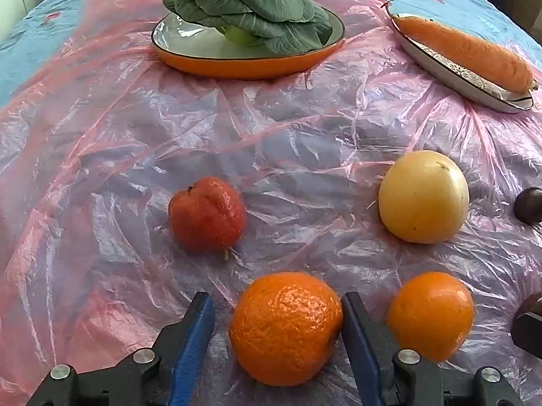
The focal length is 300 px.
<question>Is the x-value of the carrot larger than that of the small red fruit at <207, 214> in the image?
A: no
B: yes</question>
<answer>B</answer>
<question>For the carrot to come early in a sideways sweep across the picture, which side should the sweep start on, right or left?
A: right
B: left</question>
<answer>A</answer>
<question>If the items were listed from top to bottom as they appear in the image, would the carrot come before the small red fruit at <207, 214>?
A: yes
B: no</question>
<answer>A</answer>
<question>First claim: the small red fruit at <207, 214> is closer to the camera than the carrot. Second claim: the carrot is closer to the camera than the small red fruit at <207, 214>. Which should be rejected, the second claim or the first claim?
A: the first claim
B: the second claim</question>
<answer>B</answer>
<question>When rendering a z-buffer whose values increase with distance from the camera, which has the larger value, the carrot or the small red fruit at <207, 214>?
A: the small red fruit
B: the carrot</question>
<answer>B</answer>
<question>Compared with the carrot, does the yellow fruit at <423, 190> have more room between it and the photo's top edge?
A: no
B: yes</question>
<answer>B</answer>
